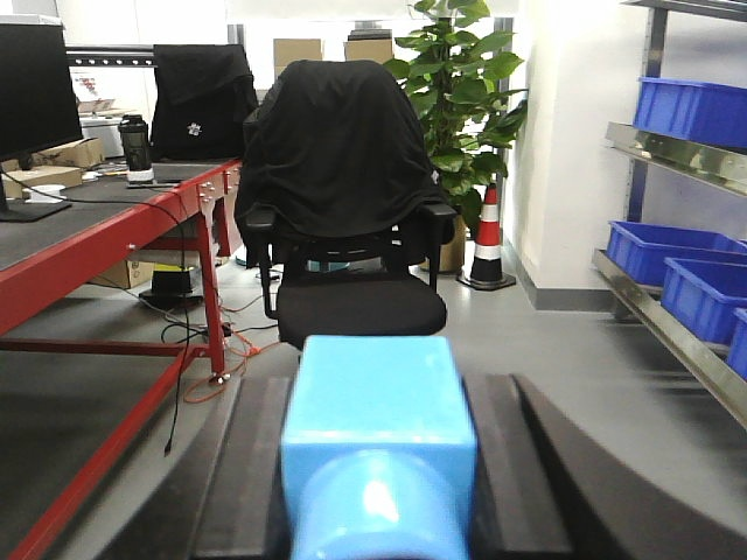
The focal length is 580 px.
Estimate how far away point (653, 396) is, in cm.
215.0
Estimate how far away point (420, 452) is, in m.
0.083
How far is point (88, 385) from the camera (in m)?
2.200
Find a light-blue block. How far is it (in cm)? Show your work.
Pixel: (376, 432)
Edges: (280, 448), (477, 448)
Apparent size = 477 - 280 = 197 px
Actual size ~ 2.9 cm
Distance from the camera = focal length * actual size / apparent size = 580 * 2.9 / 197 = 8.5 cm
